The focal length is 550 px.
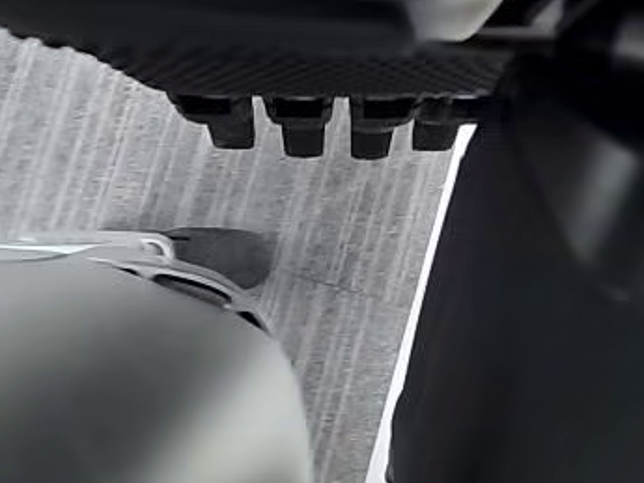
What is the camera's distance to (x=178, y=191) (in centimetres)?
61.6

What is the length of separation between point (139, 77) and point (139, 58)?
17 mm

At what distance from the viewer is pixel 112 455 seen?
11.9cm

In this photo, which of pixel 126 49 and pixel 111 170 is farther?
pixel 111 170

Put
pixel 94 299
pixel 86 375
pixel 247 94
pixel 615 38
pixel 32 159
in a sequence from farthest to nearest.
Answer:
pixel 32 159 > pixel 94 299 > pixel 86 375 > pixel 247 94 > pixel 615 38

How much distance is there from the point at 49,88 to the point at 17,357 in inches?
22.58

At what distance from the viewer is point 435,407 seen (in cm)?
6.3

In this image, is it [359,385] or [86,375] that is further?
[359,385]

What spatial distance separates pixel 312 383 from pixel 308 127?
0.523 meters

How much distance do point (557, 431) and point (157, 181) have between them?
603mm

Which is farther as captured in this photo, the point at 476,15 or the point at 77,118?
the point at 77,118

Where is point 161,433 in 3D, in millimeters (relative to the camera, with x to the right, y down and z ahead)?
(-39, 47, 137)

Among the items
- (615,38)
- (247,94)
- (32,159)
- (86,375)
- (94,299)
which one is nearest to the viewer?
(615,38)

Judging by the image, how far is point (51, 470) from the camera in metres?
0.108

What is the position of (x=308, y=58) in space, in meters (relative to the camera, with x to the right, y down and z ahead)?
(-0.002, -0.021, 0.064)

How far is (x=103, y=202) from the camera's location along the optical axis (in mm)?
607

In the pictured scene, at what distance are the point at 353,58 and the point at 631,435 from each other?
46 millimetres

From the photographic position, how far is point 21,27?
0.065 meters

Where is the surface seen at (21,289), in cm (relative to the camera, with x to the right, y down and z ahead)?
(-8.0, 1.3, 15.0)

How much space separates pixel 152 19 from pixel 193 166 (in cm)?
57.9

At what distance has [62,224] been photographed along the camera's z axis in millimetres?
602

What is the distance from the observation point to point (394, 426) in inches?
2.89

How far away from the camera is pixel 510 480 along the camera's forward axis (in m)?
0.055
